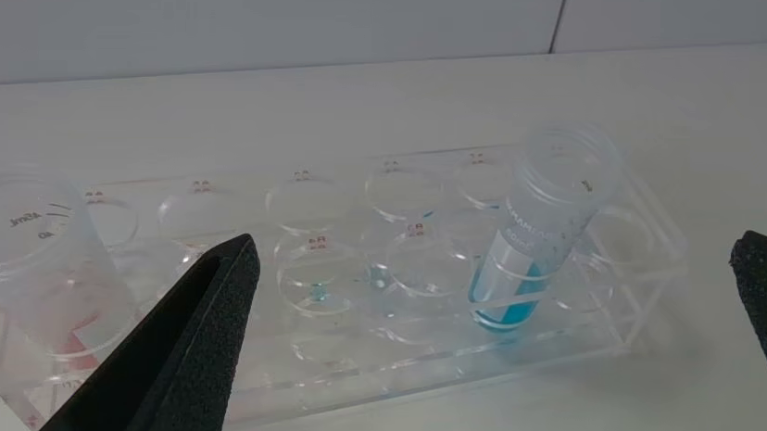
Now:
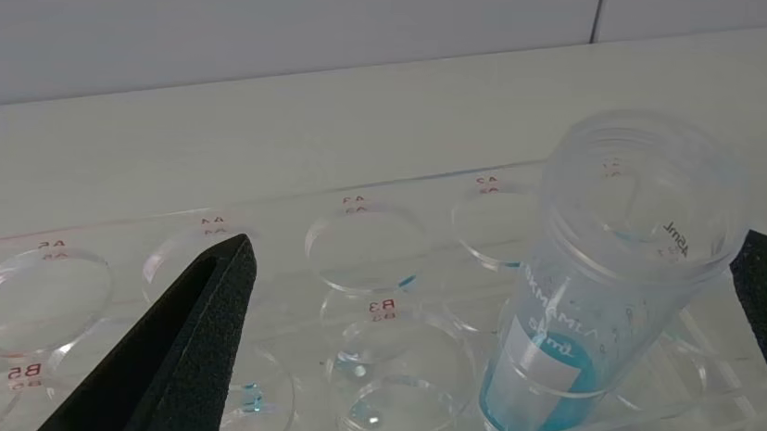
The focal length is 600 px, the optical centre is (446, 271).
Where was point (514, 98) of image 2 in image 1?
[487, 93]
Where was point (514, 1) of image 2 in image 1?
[490, 16]
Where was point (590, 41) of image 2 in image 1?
[549, 51]
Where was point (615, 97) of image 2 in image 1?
[565, 97]
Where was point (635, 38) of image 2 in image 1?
[584, 50]
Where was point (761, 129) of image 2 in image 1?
[673, 127]
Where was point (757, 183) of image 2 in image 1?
[664, 166]
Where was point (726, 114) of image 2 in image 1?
[648, 114]
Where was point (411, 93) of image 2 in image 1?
[408, 84]
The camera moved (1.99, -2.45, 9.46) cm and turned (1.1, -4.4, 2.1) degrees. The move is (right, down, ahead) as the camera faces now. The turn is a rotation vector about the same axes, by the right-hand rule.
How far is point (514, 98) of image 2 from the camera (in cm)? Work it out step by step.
Match in image 1: (487, 93)
Lens distortion: small
With the camera's turn undone = (487, 93) rotated by (-1.1, 4.4, -2.1) degrees = (527, 102)
Shift in x = 527 - 514 = 13 px
Pixels from centre = 527 - 446 = 81 px
Depth = (focal length · move right - pixels from centre · move ahead) / shift = (600 · 1.99 - 81 · 9.46) / 13 = (1194 - 766.26) / 13 = 427.74 / 13 = 32.9 cm
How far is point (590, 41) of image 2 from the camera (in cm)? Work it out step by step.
Match in image 1: (549, 51)
Lens distortion: small
With the camera's turn undone = (549, 51) rotated by (-1.1, 4.4, -2.1) degrees = (588, 56)
Shift in y = 56 - 41 = 15 px
Pixels from centre = 56 - 271 = -215 px
Depth = (focal length · move down - pixels from centre · move ahead) / shift = (600 · (-2.45) - (-215) · 9.46) / 15 = (-1470 - (-2033.9)) / 15 = 563.9 / 15 = 37.6 cm
